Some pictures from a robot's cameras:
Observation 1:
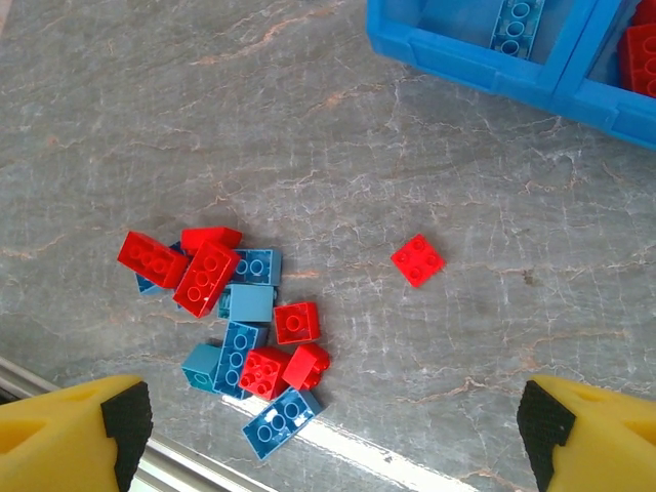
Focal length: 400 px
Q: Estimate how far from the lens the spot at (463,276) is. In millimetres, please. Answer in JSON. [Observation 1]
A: {"value_mm": 323}
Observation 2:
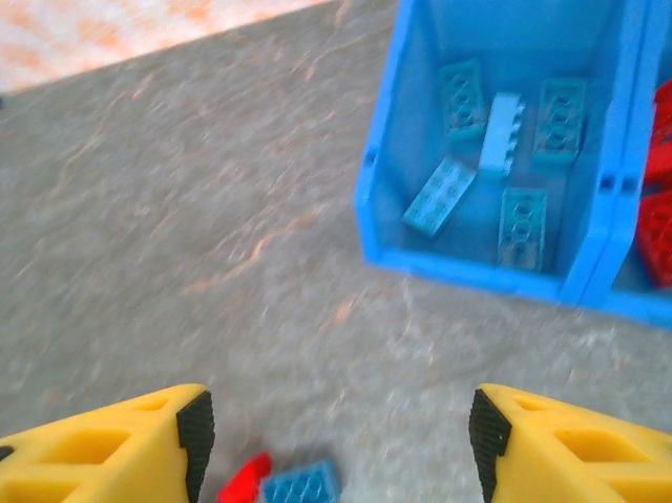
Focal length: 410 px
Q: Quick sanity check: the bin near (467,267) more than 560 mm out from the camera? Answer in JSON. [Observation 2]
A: {"value": false}
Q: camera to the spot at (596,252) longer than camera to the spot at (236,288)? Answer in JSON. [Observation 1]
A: {"value": false}
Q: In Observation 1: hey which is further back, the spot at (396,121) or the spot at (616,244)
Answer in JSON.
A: {"value": "spot at (396,121)"}
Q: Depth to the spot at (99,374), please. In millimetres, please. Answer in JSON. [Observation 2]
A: {"value_mm": 463}
